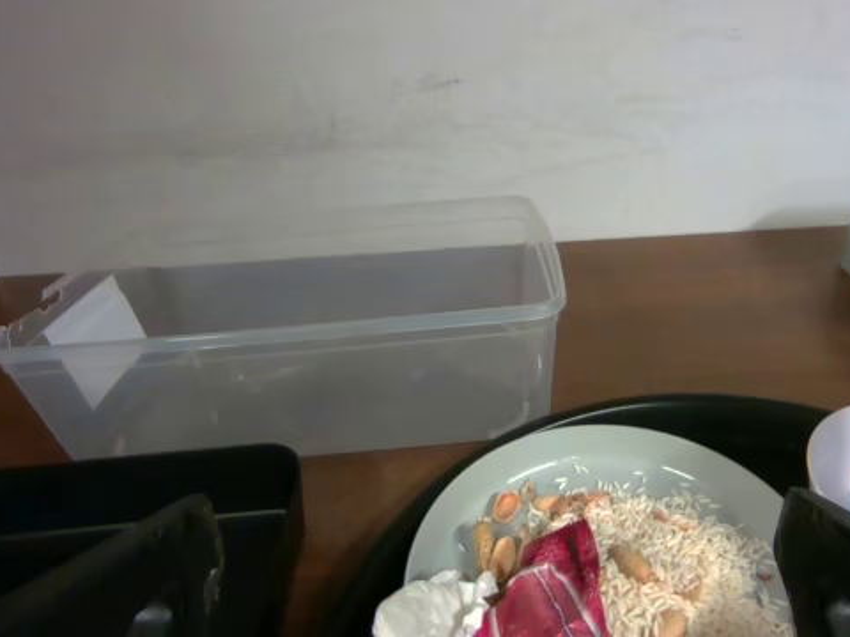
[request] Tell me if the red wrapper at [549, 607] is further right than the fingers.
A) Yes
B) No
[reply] A) Yes
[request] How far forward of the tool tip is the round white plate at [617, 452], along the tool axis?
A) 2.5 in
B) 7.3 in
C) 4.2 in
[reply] B) 7.3 in
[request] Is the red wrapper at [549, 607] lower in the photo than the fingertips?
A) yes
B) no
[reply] A) yes
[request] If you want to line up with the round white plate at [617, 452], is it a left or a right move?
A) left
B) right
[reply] B) right
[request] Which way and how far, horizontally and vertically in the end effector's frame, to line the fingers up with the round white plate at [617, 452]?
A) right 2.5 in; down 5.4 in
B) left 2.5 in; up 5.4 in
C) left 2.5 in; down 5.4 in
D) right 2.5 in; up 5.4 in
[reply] A) right 2.5 in; down 5.4 in
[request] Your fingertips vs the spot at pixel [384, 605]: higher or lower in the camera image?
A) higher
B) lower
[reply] A) higher
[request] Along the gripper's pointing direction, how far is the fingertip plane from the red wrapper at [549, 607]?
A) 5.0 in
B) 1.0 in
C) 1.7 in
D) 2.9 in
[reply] D) 2.9 in
